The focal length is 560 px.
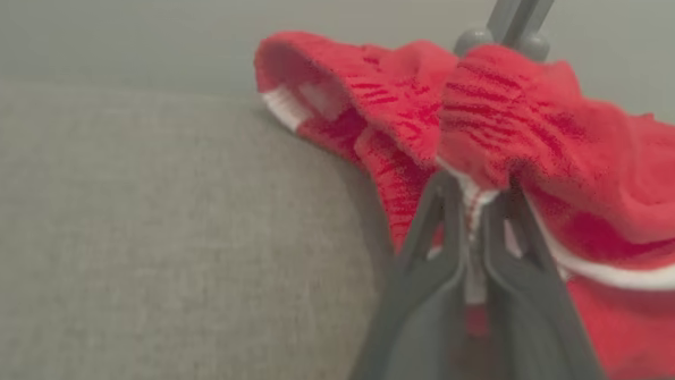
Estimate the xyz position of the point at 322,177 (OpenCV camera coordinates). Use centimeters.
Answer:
(-0.4, -0.4, 17.2)

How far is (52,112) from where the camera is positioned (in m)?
0.175

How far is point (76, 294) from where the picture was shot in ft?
0.451

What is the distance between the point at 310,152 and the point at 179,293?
57mm

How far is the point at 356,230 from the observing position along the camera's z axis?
15.9 centimetres

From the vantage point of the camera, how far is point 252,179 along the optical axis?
16.7 centimetres

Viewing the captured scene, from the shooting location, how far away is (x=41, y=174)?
0.159m

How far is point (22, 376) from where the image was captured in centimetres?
12.5

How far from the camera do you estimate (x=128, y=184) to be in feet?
0.526

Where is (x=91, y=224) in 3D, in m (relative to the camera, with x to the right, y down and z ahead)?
(-0.056, 0.007, 0.150)

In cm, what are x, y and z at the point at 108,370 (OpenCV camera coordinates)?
(-4.3, 3.4, 12.7)

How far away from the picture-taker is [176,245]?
149 millimetres

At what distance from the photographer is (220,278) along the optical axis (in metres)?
0.144
